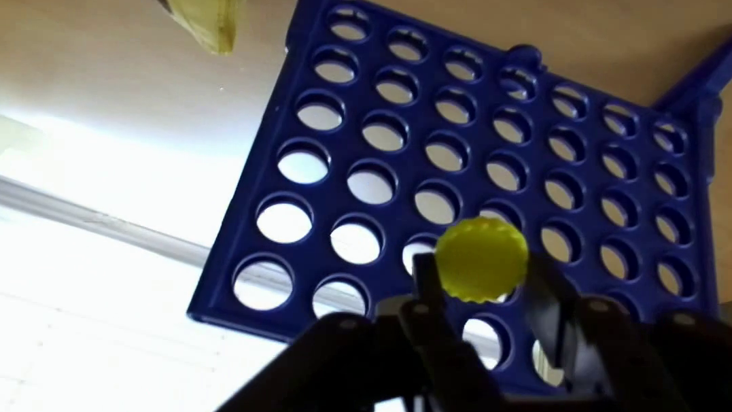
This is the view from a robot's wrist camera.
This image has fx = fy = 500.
Looking at this photo, what's the depth of the surface at <77, 371> in mm? Reply in plain English.
=> 596 mm, roughly.
Looking at this photo, what's the depth of the surface at <713, 70> in mm? Reply in plain English.
=> 311 mm, roughly.
Looking at this photo, what's the depth of the surface at <654, 380> in mm? Reply in plain English.
=> 87 mm, roughly.
Looking at this photo, what's the depth of the surface at <360, 95> in mm? Reply in plain English.
=> 272 mm, roughly.
Looking at this photo, what's the depth of the surface at <90, 268> in mm? Reply in plain English.
=> 640 mm, roughly.
Looking at this photo, what's the depth of the surface at <300, 50> in mm? Reply in plain English.
=> 278 mm, roughly.
How far is the surface at <283, 305> from where the picture was taken in mm? Reply in plain English.
=> I'd estimate 214 mm.
Any idea how far the surface at <713, 70> is from the surface at <283, 305> in mm? Reply in plain English.
=> About 304 mm.
